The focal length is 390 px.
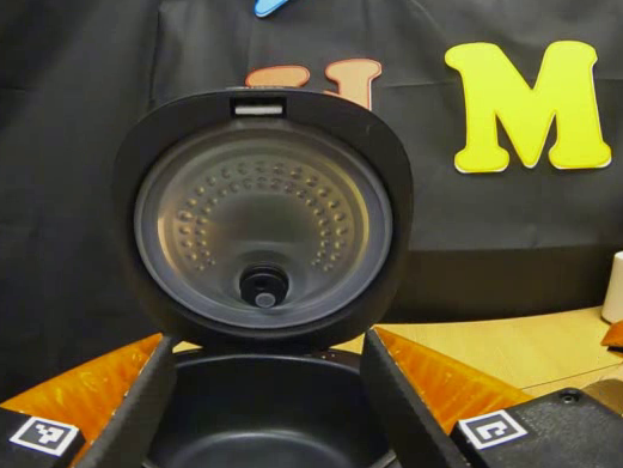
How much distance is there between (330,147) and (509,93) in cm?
56.6

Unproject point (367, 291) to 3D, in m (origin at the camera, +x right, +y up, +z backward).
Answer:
(0.045, -0.052, -0.297)

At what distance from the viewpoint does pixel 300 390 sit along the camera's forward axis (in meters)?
0.310

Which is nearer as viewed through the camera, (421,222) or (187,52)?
(421,222)

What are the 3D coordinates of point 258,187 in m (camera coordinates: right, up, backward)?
(-0.035, 0.035, -0.251)

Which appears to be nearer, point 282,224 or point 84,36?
point 282,224

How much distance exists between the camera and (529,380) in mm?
442

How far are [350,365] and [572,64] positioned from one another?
0.699 metres

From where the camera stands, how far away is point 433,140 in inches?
26.65

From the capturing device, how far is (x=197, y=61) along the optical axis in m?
0.825

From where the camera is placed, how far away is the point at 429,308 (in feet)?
2.387

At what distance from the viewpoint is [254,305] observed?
29.4 centimetres

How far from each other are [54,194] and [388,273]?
75.5 cm

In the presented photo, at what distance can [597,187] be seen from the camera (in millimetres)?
558

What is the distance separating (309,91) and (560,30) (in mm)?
680

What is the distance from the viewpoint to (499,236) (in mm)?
651

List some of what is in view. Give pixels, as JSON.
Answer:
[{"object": "open rice cooker", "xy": [268, 451]}]

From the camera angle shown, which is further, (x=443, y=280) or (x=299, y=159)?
(x=443, y=280)
